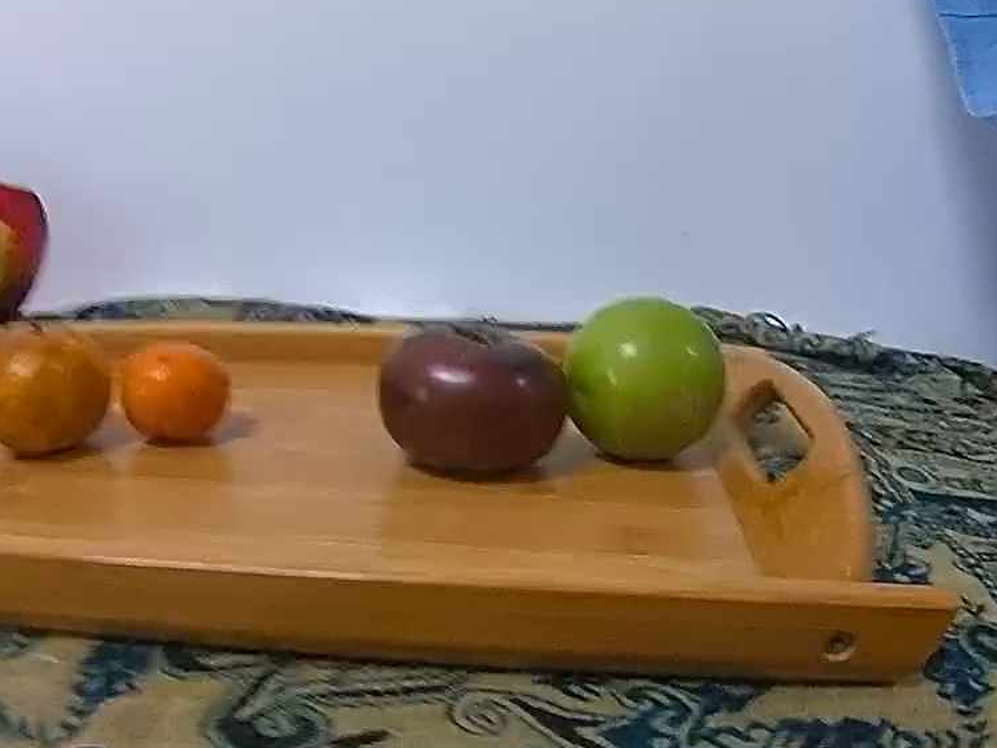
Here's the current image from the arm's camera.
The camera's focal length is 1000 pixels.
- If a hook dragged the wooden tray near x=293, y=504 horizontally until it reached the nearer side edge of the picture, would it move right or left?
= left
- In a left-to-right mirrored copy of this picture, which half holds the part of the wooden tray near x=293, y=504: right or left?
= right
